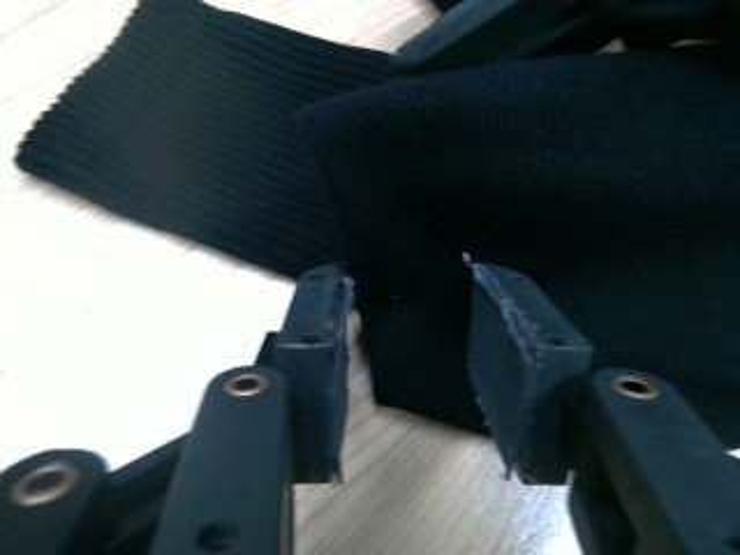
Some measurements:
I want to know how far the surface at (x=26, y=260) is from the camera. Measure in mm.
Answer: Depth: 120 mm.
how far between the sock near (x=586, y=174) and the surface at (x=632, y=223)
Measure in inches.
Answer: ~0.7 in
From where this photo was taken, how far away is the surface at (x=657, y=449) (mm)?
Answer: Approximately 55 mm.
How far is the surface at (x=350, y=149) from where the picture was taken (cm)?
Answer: It's 9.2 cm away.
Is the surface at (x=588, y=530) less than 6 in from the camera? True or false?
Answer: True
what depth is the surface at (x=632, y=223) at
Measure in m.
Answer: The camera is 0.109 m from the surface at (x=632, y=223).
